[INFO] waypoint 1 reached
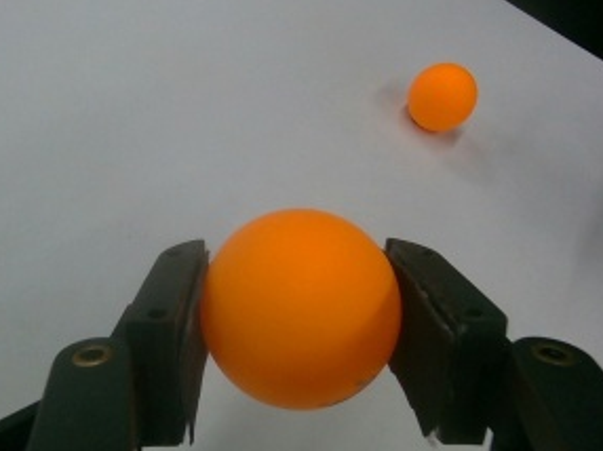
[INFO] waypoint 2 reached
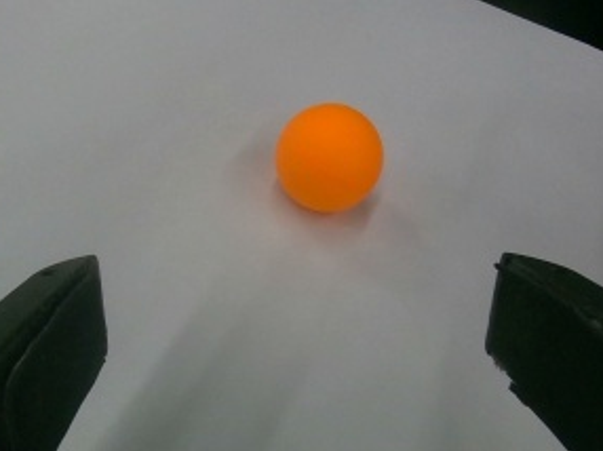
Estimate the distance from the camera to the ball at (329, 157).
Somewhere near 15.5 cm.
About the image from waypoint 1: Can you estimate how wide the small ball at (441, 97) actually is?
I'd estimate 4.0 cm.
